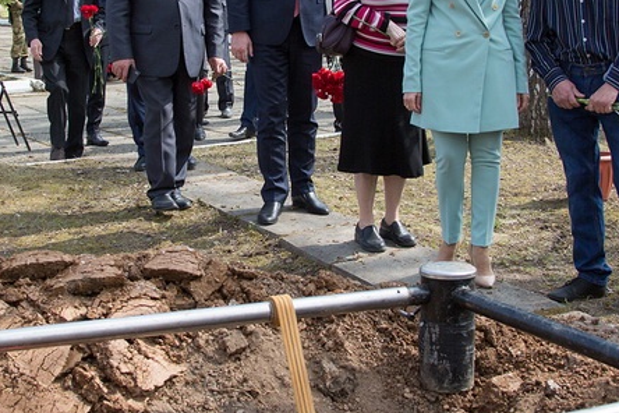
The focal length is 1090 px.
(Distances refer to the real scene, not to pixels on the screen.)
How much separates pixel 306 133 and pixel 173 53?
3.20 ft

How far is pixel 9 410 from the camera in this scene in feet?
12.5

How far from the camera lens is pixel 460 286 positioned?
364 centimetres

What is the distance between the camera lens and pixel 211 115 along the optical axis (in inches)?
483

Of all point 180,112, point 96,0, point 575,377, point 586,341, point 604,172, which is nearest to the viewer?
point 586,341

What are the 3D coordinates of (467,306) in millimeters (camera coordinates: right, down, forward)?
(521, 326, 3617)

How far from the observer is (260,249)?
5913mm

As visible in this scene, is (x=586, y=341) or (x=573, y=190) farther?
(x=573, y=190)

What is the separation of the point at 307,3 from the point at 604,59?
6.72 feet

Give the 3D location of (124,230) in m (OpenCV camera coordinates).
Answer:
(-1.09, 0.14, 6.40)

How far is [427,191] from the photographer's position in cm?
747

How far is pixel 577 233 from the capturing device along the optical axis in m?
5.15

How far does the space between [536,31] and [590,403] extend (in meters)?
2.14

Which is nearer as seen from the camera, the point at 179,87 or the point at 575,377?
the point at 575,377

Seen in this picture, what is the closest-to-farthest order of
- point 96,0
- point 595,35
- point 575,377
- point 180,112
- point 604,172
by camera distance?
1. point 575,377
2. point 595,35
3. point 604,172
4. point 180,112
5. point 96,0

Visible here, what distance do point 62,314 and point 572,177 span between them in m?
2.43

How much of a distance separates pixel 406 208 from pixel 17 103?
28.8ft

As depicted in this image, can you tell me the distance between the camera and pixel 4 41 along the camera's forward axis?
2854cm

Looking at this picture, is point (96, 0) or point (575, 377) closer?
point (575, 377)

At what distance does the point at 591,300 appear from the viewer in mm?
5105

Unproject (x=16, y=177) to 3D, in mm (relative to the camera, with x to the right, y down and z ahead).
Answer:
(-2132, -209, 7843)

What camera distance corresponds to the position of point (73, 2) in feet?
30.0

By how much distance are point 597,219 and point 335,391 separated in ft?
5.65
